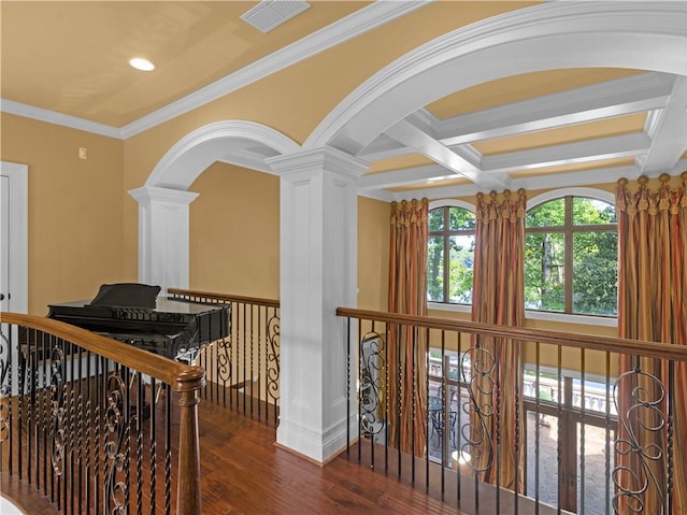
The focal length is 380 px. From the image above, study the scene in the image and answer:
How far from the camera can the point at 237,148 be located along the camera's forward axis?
11.8 ft

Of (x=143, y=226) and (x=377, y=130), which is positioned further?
(x=143, y=226)

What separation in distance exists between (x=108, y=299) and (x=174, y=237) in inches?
49.9

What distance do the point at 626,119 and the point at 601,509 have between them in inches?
200

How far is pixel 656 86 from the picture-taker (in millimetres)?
2820

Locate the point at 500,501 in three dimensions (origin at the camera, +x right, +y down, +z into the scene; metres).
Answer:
(0.91, 1.42, 2.22)

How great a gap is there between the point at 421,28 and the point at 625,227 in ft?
14.9

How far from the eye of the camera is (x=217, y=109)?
3.32m

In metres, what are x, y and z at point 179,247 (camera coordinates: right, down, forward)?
(-1.85, -0.11, 4.30)

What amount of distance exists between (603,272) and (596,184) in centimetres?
132

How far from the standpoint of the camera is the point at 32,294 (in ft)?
12.4

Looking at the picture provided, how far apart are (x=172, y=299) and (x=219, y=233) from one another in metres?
1.57

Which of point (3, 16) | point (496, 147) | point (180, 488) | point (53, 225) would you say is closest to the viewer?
point (180, 488)

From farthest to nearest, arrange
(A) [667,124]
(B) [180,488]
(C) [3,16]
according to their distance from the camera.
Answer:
(A) [667,124] > (C) [3,16] > (B) [180,488]

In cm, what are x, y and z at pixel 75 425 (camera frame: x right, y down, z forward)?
(-132, 83, 188)

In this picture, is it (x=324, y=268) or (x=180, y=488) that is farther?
(x=324, y=268)

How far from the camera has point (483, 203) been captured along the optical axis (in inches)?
251

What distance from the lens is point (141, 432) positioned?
58.7 inches

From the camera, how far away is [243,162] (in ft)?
16.4

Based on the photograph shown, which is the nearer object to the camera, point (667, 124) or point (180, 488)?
point (180, 488)

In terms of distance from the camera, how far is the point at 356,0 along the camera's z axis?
2.23 metres

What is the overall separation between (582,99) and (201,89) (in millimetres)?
3183

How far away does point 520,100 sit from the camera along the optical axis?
10.8 ft
